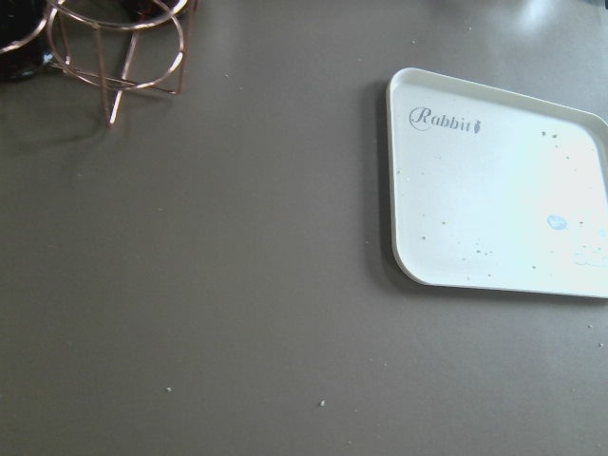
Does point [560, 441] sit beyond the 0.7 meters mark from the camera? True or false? false
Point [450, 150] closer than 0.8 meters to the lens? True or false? true
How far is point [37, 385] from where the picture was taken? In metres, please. Around 0.28 meters.
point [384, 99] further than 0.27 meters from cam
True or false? true
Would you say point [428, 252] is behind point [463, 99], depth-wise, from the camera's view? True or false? false
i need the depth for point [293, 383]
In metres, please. 0.33 meters.
